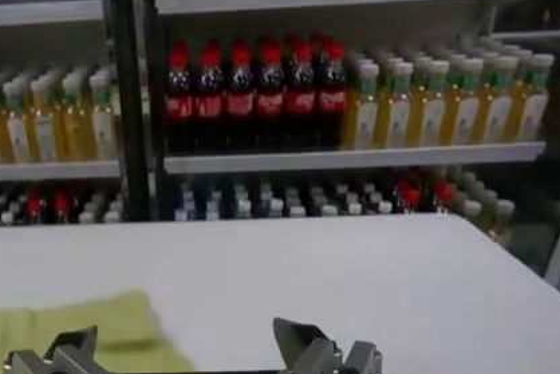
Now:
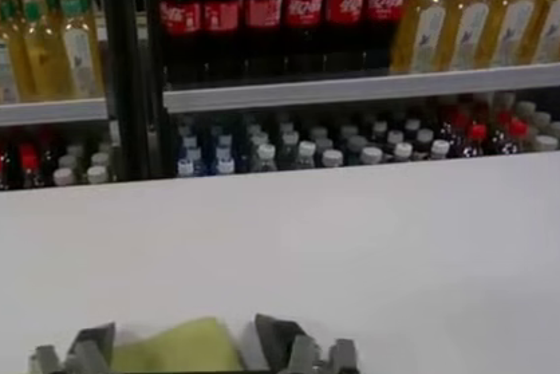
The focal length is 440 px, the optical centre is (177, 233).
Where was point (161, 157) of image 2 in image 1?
[158, 207]
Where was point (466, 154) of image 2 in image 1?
[407, 212]
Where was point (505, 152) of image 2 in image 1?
[439, 212]
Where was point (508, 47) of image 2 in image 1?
[431, 133]
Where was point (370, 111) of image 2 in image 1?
[337, 177]
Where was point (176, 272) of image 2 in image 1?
[129, 269]
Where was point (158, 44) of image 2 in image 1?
[162, 125]
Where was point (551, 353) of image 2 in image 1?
[295, 309]
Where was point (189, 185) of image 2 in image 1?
[150, 225]
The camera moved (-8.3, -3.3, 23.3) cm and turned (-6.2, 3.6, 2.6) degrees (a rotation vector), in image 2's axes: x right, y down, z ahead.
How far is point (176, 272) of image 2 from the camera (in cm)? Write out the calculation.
Match in image 1: (129, 269)
Lens distortion: small
Without the rotation = (129, 269) rotated by (6.2, -3.6, -2.6) degrees = (102, 224)
Disparity in x = 102 - 176 = -74 px
Pixels from centre = 102 - 177 = -75 px
Depth = (focal length · move right - pixels from centre · move ahead) / disparity = (440 · (-8.3) - (-75) · 23.3) / (-74) = (-3652 - (-1747.5)) / (-74) = -1904.5 / (-74) = 25.7 cm
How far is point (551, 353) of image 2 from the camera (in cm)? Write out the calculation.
Match in image 1: (295, 309)
Lens distortion: small
Without the rotation = (295, 309) rotated by (6.2, -3.6, -2.6) degrees = (267, 255)
Disparity in x = 267 - 551 = -284 px
Pixels from centre = 267 - 177 = 90 px
Depth = (focal length · move right - pixels from centre · move ahead) / disparity = (440 · (-8.3) - 90 · 23.3) / (-284) = (-3652 - 2097) / (-284) = -5749 / (-284) = 20.2 cm
